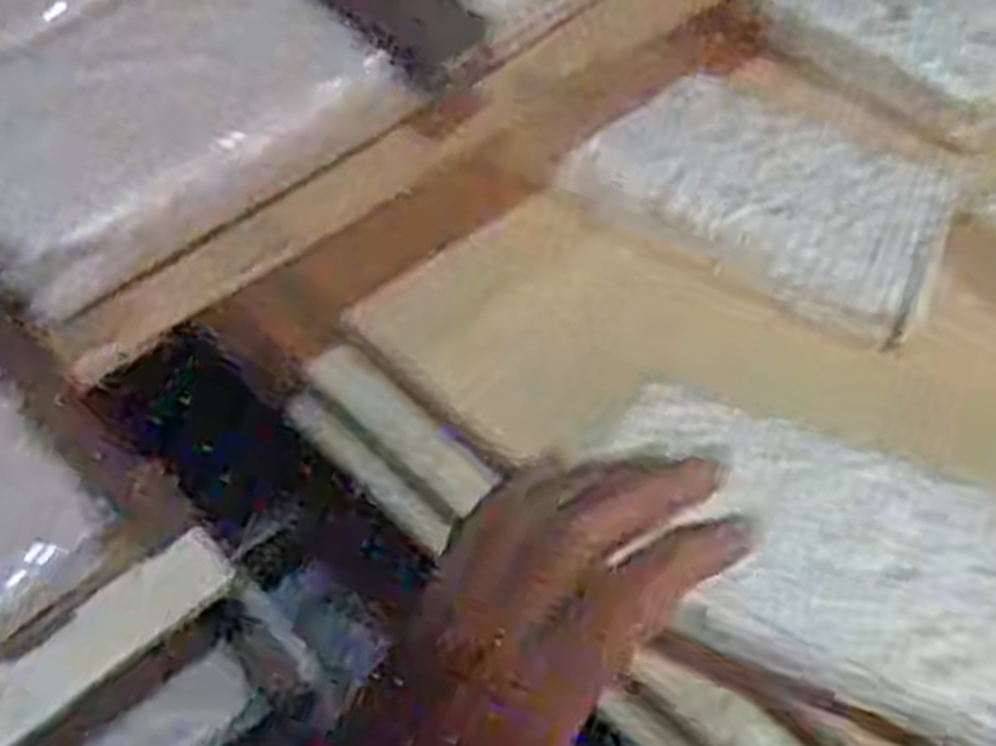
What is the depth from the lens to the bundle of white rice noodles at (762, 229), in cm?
59.6
